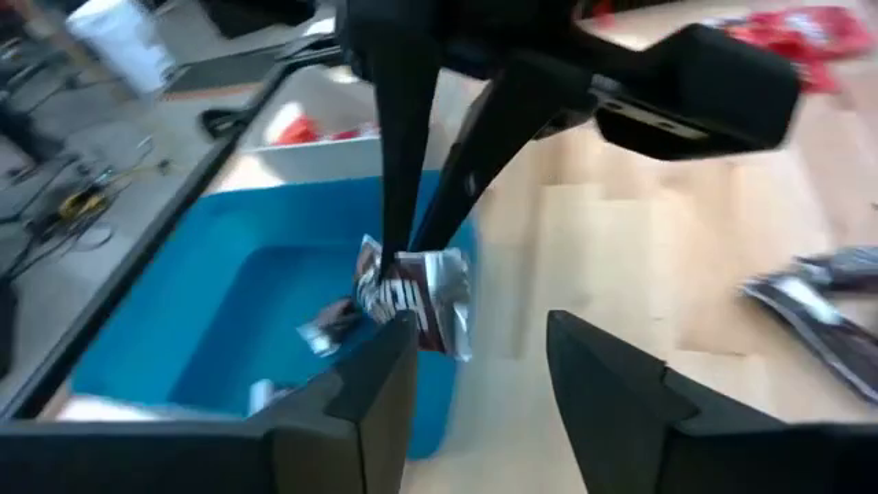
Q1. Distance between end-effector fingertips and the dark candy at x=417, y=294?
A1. about 1.1 inches

